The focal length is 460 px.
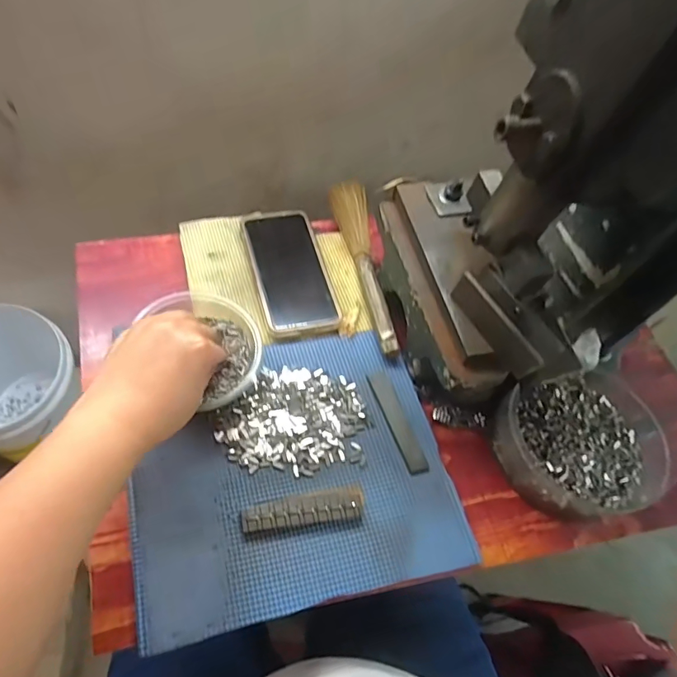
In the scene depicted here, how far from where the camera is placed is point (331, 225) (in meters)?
0.56

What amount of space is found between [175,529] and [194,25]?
519mm

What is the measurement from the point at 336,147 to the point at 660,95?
0.43 metres

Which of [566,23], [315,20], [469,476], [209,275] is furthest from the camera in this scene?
[315,20]

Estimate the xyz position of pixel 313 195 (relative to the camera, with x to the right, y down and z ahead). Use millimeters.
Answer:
(-46, -203, 709)

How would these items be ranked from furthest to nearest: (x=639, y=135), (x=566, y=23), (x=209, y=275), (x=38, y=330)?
(x=38, y=330) > (x=209, y=275) > (x=566, y=23) > (x=639, y=135)

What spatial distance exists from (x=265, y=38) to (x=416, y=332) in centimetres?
36.9

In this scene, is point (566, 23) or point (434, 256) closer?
point (566, 23)

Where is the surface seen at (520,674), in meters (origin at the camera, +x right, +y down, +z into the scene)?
(0.235, 0.446, 0.598)

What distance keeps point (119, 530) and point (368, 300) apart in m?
0.32

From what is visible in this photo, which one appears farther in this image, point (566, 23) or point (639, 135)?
point (566, 23)

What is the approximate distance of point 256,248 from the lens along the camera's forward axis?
497mm

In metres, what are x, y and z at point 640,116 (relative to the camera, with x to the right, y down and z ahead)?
(0.151, -0.111, 0.285)

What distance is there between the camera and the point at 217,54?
54.7 cm

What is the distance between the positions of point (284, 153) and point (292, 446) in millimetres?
433

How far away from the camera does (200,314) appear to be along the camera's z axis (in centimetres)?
42.3

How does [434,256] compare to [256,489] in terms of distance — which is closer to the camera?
[256,489]

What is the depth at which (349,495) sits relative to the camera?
37.4cm

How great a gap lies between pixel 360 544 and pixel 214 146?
0.54 metres

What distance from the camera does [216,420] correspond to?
1.270 ft

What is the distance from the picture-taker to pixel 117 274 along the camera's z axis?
0.47 metres

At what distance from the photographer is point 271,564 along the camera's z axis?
0.34 m

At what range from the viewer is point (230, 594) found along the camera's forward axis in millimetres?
319
